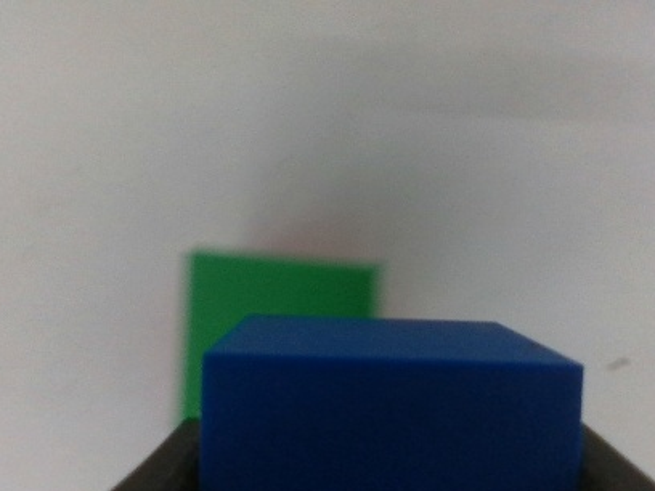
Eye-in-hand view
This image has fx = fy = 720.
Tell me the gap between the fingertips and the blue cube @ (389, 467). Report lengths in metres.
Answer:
0.020 metres
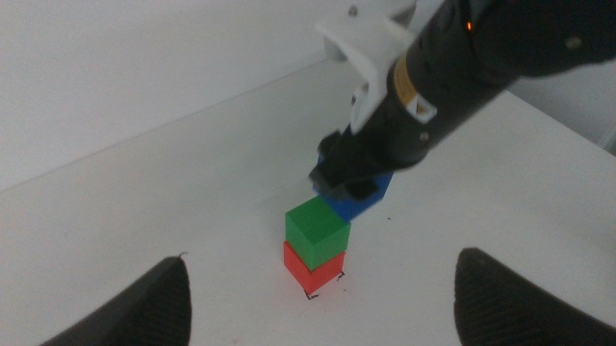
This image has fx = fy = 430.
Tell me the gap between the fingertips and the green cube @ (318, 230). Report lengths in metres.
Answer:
0.324 metres
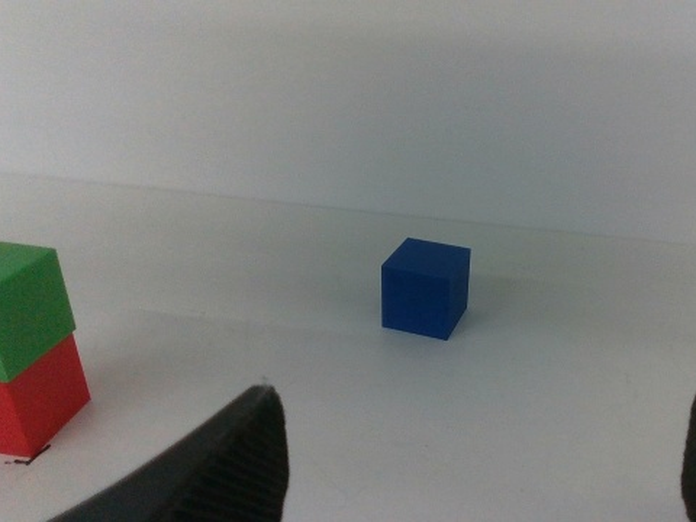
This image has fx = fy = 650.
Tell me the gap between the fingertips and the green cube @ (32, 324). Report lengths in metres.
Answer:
0.308 metres
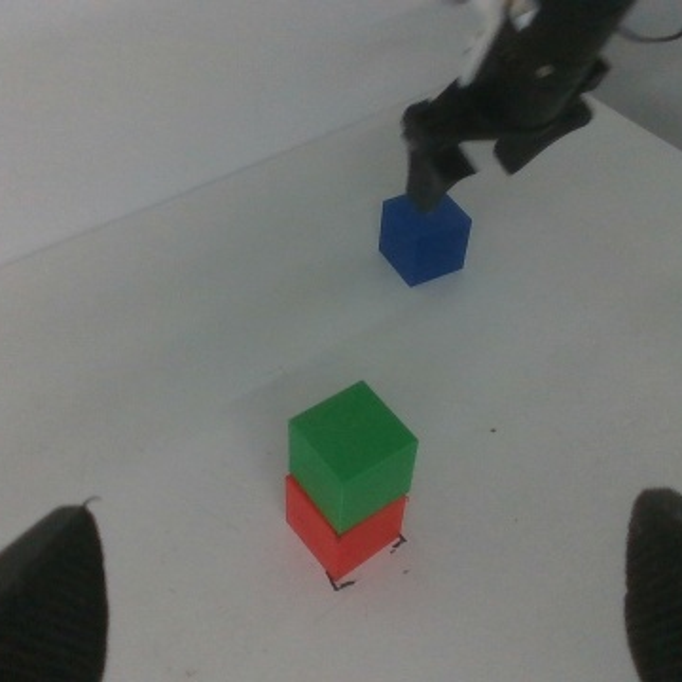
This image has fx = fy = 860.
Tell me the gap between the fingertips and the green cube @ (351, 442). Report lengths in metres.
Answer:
0.327 metres
